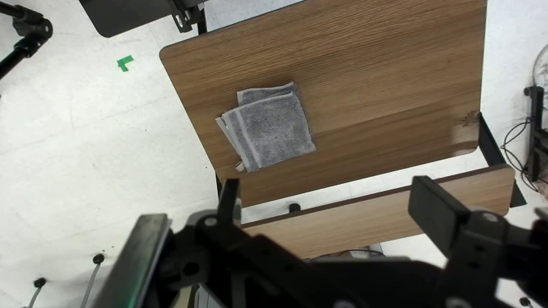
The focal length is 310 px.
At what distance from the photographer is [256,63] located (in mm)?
642

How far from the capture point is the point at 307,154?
2.482ft

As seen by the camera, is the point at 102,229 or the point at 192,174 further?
the point at 102,229

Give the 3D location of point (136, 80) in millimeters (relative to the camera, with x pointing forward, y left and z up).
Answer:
(1367, 601, 325)

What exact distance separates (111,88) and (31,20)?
0.961 meters

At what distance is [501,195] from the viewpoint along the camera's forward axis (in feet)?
2.025

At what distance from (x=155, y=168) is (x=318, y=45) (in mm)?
1246

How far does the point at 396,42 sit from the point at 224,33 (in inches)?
13.28

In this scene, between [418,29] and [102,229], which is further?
[102,229]

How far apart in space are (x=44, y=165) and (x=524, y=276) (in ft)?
6.386

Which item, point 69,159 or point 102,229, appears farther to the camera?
point 102,229

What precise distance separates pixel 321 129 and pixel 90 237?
69.02 inches

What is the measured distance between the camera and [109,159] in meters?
1.585

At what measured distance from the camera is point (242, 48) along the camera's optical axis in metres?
0.626

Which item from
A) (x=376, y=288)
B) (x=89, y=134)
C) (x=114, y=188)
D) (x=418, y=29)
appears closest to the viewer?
(x=376, y=288)

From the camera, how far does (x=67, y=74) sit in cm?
134.8

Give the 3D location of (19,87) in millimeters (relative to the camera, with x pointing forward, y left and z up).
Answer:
(1376, 1118, 299)

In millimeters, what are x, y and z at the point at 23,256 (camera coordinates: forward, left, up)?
(1953, 1560, -629)

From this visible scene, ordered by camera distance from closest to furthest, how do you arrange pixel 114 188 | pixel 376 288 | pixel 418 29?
pixel 376 288
pixel 418 29
pixel 114 188

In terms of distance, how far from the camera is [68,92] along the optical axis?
4.573 feet

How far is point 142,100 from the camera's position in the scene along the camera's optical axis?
1.416m

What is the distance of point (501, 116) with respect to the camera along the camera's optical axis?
145.7 cm

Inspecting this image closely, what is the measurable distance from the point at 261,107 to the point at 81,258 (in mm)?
1914
